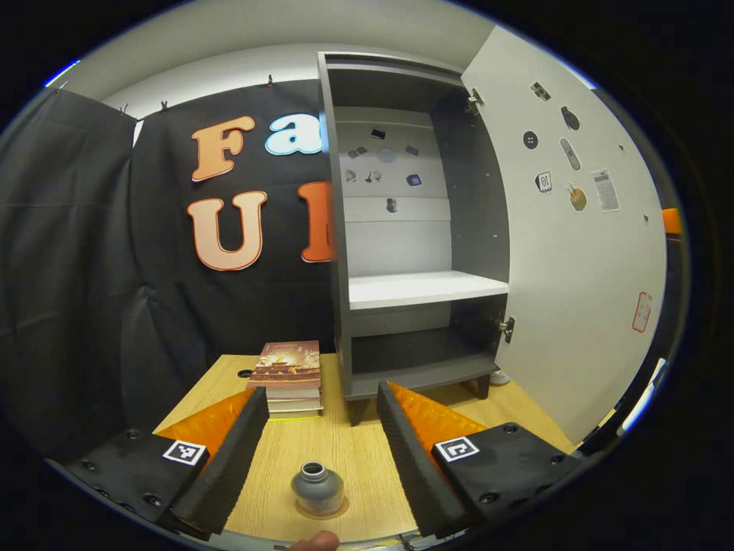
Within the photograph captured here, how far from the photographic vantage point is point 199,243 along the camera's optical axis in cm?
77.2

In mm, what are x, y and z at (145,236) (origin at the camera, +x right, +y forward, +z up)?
(-845, 661, 182)

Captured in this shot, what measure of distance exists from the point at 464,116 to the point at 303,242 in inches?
27.85

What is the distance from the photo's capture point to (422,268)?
2.417 ft

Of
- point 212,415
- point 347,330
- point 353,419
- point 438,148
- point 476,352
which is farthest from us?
point 438,148

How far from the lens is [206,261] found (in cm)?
78.9

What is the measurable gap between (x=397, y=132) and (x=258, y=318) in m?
0.897

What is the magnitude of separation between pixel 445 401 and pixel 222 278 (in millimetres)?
867

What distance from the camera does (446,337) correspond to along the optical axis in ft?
2.191

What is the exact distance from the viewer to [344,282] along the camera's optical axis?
0.389 metres

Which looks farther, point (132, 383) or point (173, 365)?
point (173, 365)

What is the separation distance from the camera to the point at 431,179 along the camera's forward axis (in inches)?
27.90

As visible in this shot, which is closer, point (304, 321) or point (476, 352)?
point (476, 352)

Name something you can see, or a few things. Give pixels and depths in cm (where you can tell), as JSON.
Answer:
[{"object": "round brown coaster", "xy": [342, 508]}, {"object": "small grey bottle", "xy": [317, 487]}, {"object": "table", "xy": [358, 451], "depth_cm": 38.3}, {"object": "grey cabinet", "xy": [341, 321], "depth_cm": 40.0}, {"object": "white door", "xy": [579, 252]}]

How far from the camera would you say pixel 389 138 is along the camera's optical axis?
2.175 ft

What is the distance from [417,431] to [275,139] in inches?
41.06

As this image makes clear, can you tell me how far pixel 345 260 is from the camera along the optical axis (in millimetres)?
386

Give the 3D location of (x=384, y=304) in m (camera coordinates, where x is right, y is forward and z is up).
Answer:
(0.029, 0.410, -0.055)
